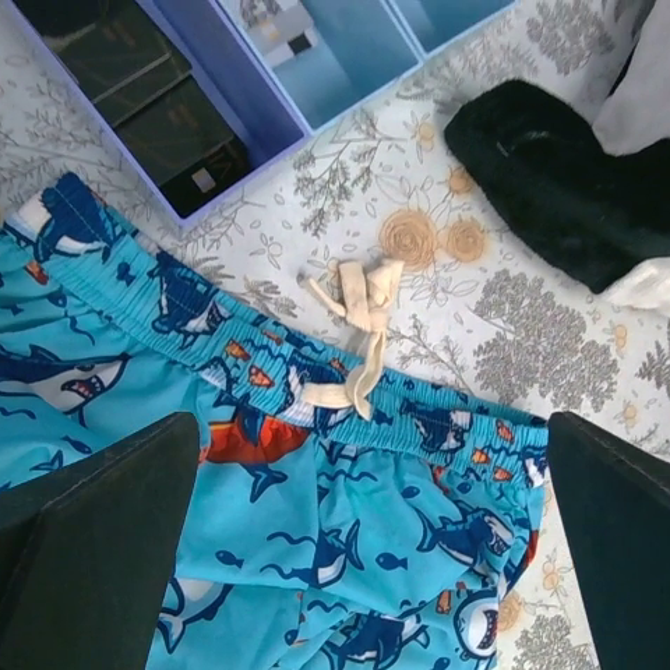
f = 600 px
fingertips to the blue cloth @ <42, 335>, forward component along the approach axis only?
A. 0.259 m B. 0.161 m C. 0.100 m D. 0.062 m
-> C.
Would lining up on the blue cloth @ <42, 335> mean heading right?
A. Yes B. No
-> B.
